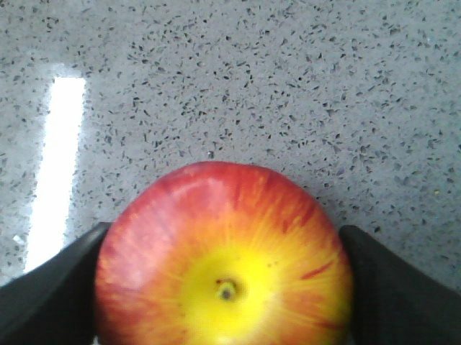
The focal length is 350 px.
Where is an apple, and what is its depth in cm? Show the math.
Position in the image: (225, 255)
Endpoints: (99, 253), (345, 253)
Size in pixels = 345 - 99 = 246 px
True size ~ 6.6 cm
Distance from the camera = focal length * true size / size in pixels = 350 * 6.6 / 246 = 9.4 cm
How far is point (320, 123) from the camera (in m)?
0.156
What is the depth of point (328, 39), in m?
0.162
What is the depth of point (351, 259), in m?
0.099
